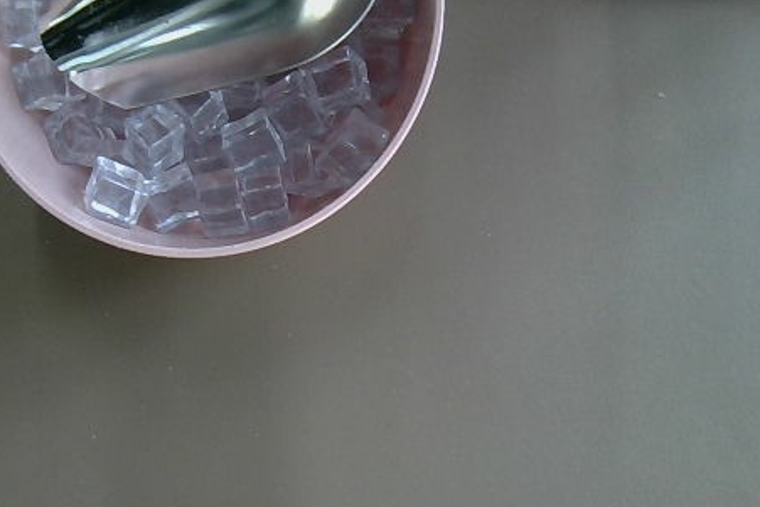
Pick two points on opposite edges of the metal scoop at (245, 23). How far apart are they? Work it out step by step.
Physical span: about 13.8 cm
Opposite edges: (44, 23), (356, 23)
Apparent span = 356 - 44 = 312 px
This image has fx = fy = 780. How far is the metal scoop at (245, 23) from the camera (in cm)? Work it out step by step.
Depth = focal length * physical span / apparent span = 780 * 13.8 / 312 = 34.5 cm
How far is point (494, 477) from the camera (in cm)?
40.5
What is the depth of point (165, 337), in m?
0.416
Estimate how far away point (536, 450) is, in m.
0.404
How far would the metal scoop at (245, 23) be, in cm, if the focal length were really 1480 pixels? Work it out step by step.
Depth = focal length * physical span / apparent span = 1480 * 13.8 / 312 = 65.5 cm
